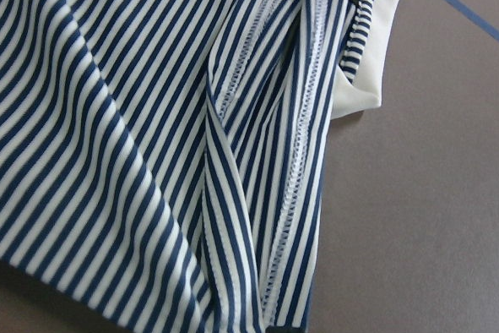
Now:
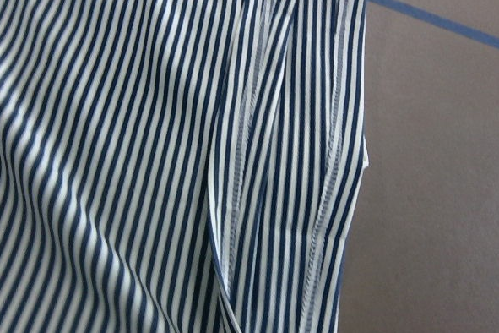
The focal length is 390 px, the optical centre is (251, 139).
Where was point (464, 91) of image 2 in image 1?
[480, 82]
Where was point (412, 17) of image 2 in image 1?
[447, 2]
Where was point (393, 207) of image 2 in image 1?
[394, 161]
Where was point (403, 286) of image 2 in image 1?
[389, 236]
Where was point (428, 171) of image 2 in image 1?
[434, 140]
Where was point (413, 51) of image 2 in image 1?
[442, 32]
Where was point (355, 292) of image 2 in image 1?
[343, 227]
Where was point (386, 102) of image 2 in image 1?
[408, 66]
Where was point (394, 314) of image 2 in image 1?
[375, 259]
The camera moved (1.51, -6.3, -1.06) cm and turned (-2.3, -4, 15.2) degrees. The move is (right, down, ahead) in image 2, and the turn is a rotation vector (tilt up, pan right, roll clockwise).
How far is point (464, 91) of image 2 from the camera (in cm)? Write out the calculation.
Match in image 1: (480, 82)
Lens distortion: small
With the camera's turn undone = (480, 82) rotated by (2.3, 4, -15.2) degrees = (494, -2)
Shift in y = -2 − 91 = -93 px
Pixels from centre = -2 − 139 = -141 px
Depth = (focal length × move down − pixels from centre × move ahead) ÷ shift = (390 × (-6.3) − (-141) × (-1.06)) ÷ (-93) = (-2457 − 149.46) ÷ (-93) = -2606.46 ÷ (-93) = 28.0 cm
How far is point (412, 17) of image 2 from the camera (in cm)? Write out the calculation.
Match in image 1: (447, 2)
Lens distortion: small
With the camera's turn undone = (447, 2) rotated by (2.3, 4, -15.2) degrees = (438, -74)
Shift in y = -74 − 17 = -91 px
Pixels from centre = -74 − 139 = -213 px
Depth = (focal length × move down − pixels from centre × move ahead) ÷ shift = (390 × (-6.3) − (-213) × (-1.06)) ÷ (-91) = (-2457 − 225.78) ÷ (-91) = -2682.78 ÷ (-91) = 29.5 cm
